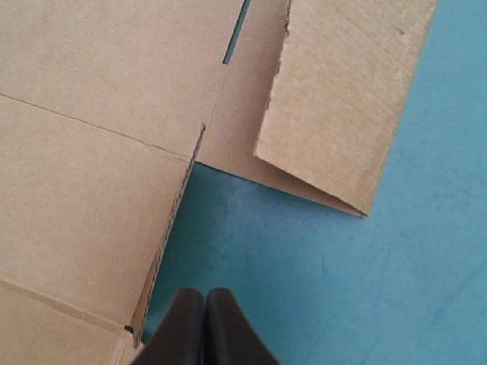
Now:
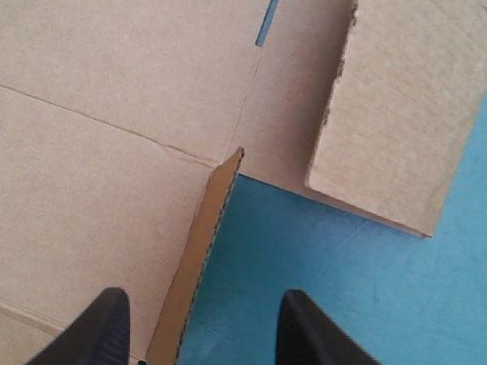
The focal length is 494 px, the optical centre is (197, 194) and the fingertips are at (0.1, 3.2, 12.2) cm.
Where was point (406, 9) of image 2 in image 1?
[330, 27]
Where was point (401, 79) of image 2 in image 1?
[329, 80]
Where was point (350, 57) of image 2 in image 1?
[285, 60]
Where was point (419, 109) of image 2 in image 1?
[346, 105]
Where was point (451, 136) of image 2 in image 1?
[377, 130]
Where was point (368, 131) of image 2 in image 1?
[303, 118]
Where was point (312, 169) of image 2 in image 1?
[258, 143]
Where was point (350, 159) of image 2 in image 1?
[289, 138]
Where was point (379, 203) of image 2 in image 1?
[316, 176]
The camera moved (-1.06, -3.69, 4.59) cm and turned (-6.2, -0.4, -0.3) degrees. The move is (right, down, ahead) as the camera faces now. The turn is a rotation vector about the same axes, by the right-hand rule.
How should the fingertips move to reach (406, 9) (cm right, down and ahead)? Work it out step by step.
Match in image 1: (330, 27)
Lens distortion: small
With the camera's turn undone = (330, 27) rotated by (6.2, 0.4, 0.3) degrees = (341, -35)
Shift in x = 341 - 406 = -65 px
Pixels from centre = 341 - 197 = 144 px
Depth = (focal length * move right - pixels from centre * move ahead) / shift = (494 * (-1.06) - 144 * 4.59) / (-65) = (-523.64 - 660.96) / (-65) = -1184.6 / (-65) = 18.2 cm
Right of the camera: about 7.6 cm
Down from the camera: about -6.7 cm
From the fingertips = (right, down, depth) - fingertips = (7.6, -6.7, 18.2) - (0.1, 3.2, 12.2) = (7.5, -9.9, 6.0) cm
Is that point where the fingertips would close? no
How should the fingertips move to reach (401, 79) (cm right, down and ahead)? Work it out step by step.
Match in image 1: (329, 80)
Lens distortion: small
With the camera's turn undone = (329, 80) rotated by (6.2, 0.4, 0.3) degrees = (338, 22)
Shift in x = 338 - 401 = -63 px
Pixels from centre = 338 - 197 = 141 px
Depth = (focal length * move right - pixels from centre * move ahead) / shift = (494 * (-1.06) - 141 * 4.59) / (-63) = (-523.64 - 647.19) / (-63) = -1170.83 / (-63) = 18.6 cm
Right of the camera = (x - centre x) * depth / focal length = (401 - 197) * 18.6 / 494 = 7.7 cm
Down from the camera = (y - centre y) * depth / focal length = (79 - 194) * 18.6 / 494 = -4.3 cm
From the fingertips = (right, down, depth) - fingertips = (7.7, -4.3, 18.6) - (0.1, 3.2, 12.2) = (7.6, -7.5, 6.4) cm
Is that point where the fingertips would close? no
